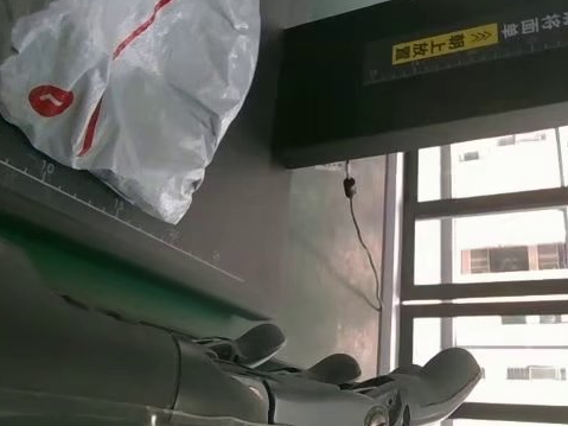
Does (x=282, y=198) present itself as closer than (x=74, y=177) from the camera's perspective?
No

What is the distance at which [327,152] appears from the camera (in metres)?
0.469

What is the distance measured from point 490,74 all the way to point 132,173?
0.294 meters

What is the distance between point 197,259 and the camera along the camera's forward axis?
1.250ft

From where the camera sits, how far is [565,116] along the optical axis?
0.396m

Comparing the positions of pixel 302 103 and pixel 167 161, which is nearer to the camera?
pixel 167 161

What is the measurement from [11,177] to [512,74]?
0.363 metres

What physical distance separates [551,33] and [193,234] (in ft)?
1.100

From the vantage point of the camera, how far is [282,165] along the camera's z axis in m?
0.499

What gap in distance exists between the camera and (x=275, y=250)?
0.478 metres

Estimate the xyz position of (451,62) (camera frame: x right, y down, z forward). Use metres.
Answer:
(0.145, -0.130, 0.432)

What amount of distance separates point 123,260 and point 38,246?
49 mm

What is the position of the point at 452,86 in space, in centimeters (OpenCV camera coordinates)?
(14.3, -10.7, 42.3)

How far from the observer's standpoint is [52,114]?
0.276 m

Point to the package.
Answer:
[144, 78]

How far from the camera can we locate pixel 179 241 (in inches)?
14.38

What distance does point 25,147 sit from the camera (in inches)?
10.64

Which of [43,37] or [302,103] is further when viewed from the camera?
[302,103]
